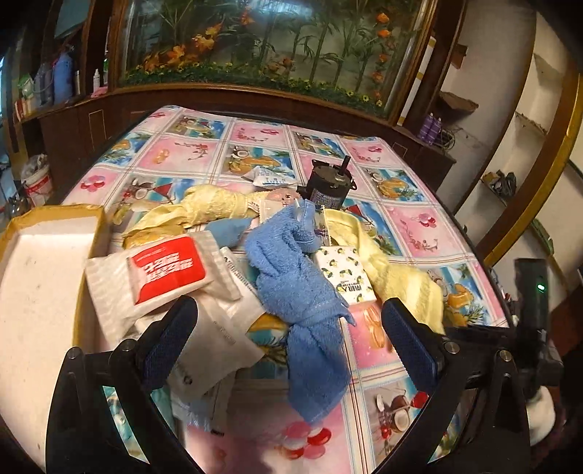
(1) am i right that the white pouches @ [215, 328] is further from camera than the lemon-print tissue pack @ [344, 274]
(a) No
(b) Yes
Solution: (a) No
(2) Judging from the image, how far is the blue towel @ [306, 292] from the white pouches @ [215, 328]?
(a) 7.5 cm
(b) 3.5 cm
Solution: (a) 7.5 cm
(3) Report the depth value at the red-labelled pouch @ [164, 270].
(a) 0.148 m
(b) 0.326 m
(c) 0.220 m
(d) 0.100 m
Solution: (a) 0.148 m
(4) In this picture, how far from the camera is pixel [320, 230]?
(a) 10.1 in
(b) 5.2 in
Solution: (a) 10.1 in
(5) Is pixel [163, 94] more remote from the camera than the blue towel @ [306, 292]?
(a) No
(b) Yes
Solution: (b) Yes
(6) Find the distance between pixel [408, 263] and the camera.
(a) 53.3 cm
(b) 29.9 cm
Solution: (b) 29.9 cm
